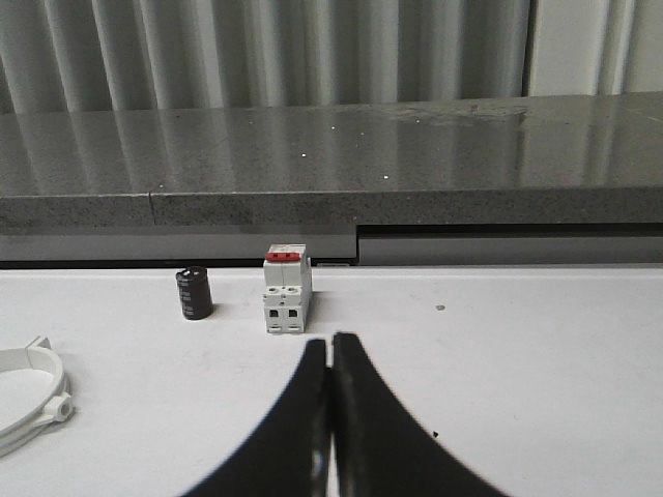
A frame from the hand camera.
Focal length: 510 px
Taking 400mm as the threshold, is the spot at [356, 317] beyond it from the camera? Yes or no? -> Yes
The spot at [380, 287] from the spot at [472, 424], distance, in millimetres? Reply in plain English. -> 209mm or so.
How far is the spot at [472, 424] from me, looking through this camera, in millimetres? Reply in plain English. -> About 369mm.
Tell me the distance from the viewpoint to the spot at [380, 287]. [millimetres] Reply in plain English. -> That's 557mm.
